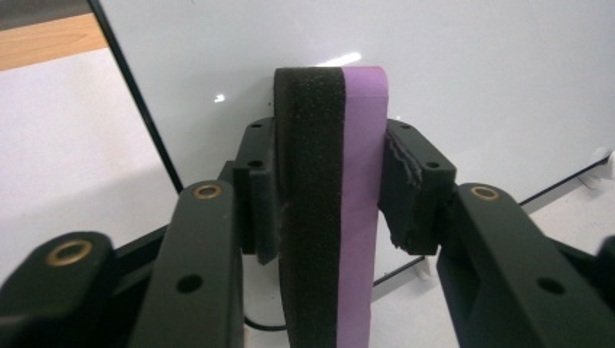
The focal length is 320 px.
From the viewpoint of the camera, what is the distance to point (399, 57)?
14.4 centimetres

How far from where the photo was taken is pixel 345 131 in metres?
0.10

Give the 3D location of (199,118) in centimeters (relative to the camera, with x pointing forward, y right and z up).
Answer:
(12.0, -4.1, 2.1)

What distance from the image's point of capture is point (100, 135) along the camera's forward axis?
9.90 inches

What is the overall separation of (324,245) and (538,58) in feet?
0.55

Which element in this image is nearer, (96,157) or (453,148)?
(453,148)

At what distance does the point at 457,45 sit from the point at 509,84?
1.82 inches

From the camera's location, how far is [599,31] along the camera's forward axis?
0.19 m

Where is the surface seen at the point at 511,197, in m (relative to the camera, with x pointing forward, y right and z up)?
(0.078, 0.051, -0.006)

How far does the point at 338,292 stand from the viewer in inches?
4.73

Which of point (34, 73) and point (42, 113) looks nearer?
point (42, 113)

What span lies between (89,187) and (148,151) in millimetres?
48

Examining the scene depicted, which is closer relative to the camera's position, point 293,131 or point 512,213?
point 512,213

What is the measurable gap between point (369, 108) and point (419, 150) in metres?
0.02

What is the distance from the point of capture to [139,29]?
10.5 cm

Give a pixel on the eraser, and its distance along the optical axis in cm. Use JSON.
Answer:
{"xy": [358, 145], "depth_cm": 10.2}

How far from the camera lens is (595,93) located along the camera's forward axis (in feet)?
0.67

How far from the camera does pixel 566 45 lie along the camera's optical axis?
0.18 meters
